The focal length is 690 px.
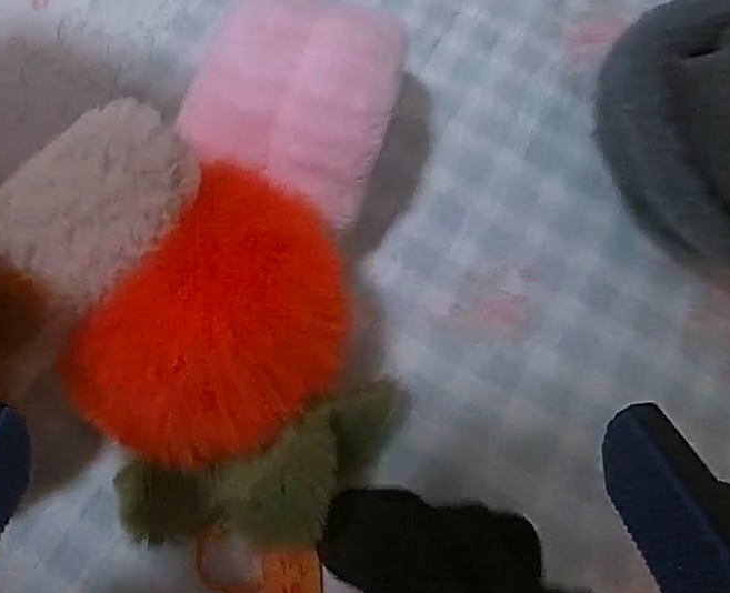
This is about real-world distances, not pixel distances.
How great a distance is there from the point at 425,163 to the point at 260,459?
0.370ft

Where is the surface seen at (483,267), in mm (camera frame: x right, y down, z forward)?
(36, -8, 204)

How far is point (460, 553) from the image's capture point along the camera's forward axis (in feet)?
0.473

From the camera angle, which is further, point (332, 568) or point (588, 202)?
point (588, 202)

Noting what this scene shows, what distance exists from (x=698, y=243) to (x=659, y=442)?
112mm

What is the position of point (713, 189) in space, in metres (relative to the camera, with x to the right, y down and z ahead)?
(0.099, -0.028, 0.174)

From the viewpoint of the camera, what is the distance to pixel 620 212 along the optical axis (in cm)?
21.5

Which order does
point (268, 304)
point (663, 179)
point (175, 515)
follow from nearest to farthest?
point (268, 304), point (175, 515), point (663, 179)

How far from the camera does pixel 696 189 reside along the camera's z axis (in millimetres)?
177

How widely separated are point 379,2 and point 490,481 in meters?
0.173

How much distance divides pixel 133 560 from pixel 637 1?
10.95 inches

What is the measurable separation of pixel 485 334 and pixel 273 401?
0.258 feet

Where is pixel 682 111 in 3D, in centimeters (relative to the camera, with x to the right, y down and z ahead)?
(8.8, -4.8, 16.8)

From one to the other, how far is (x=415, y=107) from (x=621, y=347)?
0.103 metres

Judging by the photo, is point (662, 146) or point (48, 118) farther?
point (48, 118)

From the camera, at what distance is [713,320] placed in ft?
0.673

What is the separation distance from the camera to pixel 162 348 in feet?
0.448

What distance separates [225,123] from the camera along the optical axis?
6.28 inches

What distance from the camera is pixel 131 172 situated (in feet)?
0.448

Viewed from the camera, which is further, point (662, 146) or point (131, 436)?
point (662, 146)

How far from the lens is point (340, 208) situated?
0.169 meters

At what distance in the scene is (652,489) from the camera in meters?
0.096

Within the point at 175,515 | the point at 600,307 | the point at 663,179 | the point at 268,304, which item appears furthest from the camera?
the point at 600,307
